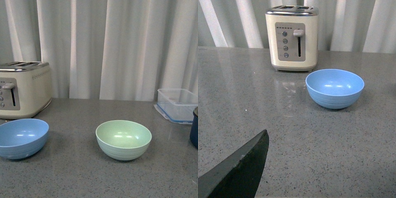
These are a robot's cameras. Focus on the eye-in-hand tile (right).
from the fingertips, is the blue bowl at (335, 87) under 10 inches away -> Nope.
